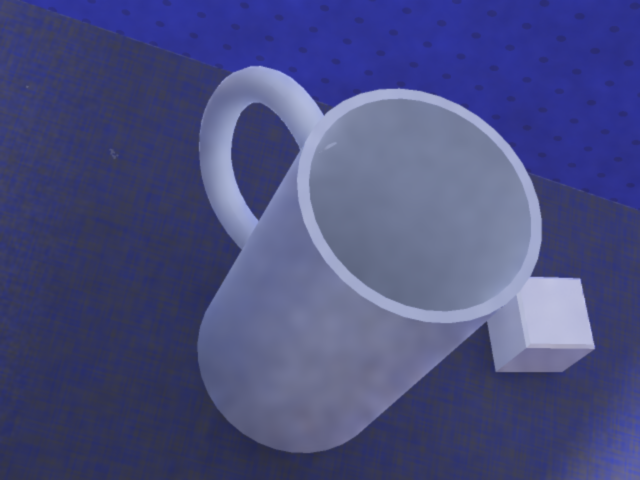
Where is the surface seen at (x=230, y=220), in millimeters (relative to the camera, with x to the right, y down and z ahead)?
(-28, -6, 373)

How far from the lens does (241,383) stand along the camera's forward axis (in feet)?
1.157

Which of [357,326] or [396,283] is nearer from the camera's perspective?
[357,326]

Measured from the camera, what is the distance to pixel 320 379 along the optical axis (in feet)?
1.060

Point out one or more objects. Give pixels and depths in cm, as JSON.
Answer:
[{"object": "mug", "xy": [390, 226], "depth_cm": 36.5}]

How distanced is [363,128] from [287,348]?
62mm

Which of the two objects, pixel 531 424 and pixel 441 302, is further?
pixel 531 424

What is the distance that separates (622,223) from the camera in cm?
45.9

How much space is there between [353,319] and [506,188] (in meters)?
0.059

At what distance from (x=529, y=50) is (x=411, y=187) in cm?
60.0

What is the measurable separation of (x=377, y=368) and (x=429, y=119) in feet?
0.221

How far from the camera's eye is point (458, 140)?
321 millimetres

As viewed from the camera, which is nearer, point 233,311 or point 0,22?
point 233,311

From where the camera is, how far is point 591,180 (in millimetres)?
1049

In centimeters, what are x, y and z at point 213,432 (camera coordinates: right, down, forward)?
(-3.3, 6.0, 37.2)

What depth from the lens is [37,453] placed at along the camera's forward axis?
0.353 metres

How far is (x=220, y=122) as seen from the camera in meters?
0.349

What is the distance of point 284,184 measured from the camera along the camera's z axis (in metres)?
0.303
